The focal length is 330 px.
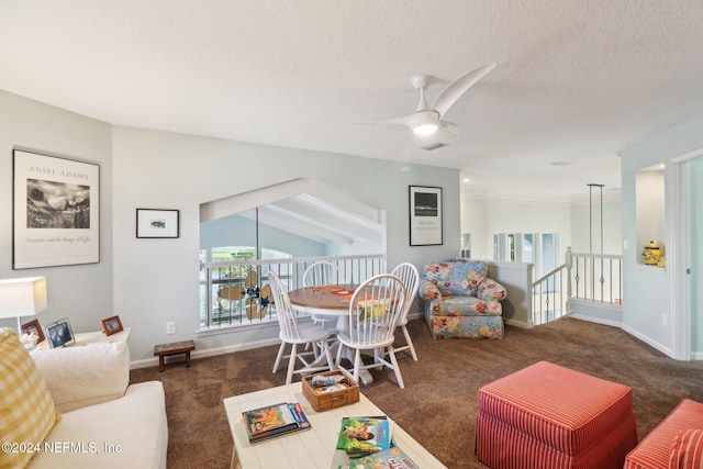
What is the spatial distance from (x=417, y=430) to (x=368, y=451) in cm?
106

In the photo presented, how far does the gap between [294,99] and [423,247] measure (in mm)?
3103

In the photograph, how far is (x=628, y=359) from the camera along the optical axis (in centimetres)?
326

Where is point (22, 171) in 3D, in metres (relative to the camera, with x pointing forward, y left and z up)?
(2.45, 2.44, 0.46)

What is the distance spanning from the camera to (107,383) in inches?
67.6

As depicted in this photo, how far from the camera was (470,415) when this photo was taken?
2.29 m

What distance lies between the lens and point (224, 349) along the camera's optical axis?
3570mm

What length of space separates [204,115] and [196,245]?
1314 mm

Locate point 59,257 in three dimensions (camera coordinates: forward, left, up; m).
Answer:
(2.68, 2.36, -0.19)

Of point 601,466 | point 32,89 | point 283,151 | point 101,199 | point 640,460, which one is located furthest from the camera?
point 283,151

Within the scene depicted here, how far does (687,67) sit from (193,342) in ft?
14.8

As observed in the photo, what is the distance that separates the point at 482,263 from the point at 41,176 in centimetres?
483

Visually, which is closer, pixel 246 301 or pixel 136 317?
pixel 136 317

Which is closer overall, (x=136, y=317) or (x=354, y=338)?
(x=354, y=338)

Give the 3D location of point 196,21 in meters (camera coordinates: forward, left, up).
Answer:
(1.63, 0.77, 1.05)

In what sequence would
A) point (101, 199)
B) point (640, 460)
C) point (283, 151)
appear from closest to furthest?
point (640, 460) → point (101, 199) → point (283, 151)

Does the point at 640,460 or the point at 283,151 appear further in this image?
the point at 283,151

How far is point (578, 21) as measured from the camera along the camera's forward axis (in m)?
1.66

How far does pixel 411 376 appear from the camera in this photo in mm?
2932

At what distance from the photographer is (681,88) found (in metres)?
2.46

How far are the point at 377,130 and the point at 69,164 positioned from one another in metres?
2.72

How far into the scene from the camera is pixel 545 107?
2.79 metres

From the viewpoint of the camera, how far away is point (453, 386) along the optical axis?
2.74 m
